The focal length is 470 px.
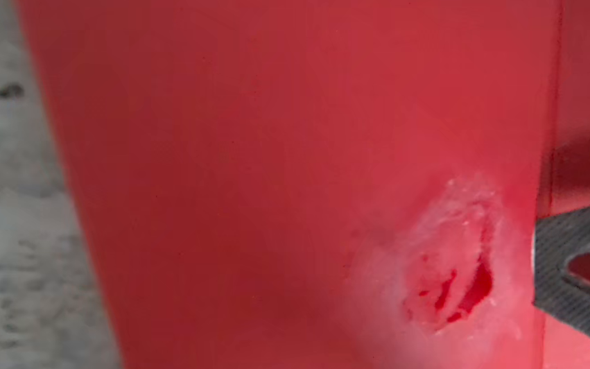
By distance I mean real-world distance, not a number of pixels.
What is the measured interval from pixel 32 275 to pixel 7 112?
0.070 ft

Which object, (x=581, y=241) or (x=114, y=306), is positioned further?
(x=581, y=241)

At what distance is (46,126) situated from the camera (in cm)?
7.3

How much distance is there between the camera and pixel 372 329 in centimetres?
9.3

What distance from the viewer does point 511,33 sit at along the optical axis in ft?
0.308

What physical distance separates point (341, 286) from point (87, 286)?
0.139 ft

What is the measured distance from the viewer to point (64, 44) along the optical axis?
0.071 m

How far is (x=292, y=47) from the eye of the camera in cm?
7.8

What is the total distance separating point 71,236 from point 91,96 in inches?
0.76

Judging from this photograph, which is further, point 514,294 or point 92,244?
point 514,294

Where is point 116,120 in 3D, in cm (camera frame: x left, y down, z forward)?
(2.5, -0.8, 7.3)

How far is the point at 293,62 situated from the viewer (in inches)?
3.10

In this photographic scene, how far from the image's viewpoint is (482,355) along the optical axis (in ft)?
0.344

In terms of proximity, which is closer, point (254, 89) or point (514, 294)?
point (254, 89)

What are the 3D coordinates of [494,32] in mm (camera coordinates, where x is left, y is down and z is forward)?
(-40, -28, 92)

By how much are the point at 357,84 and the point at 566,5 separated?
0.055 metres

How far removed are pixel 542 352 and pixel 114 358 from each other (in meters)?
0.103

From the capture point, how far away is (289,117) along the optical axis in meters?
0.080

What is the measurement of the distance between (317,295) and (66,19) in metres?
0.055

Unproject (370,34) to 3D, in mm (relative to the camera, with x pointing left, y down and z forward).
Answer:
(-14, -23, 82)

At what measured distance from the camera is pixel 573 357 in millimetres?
117
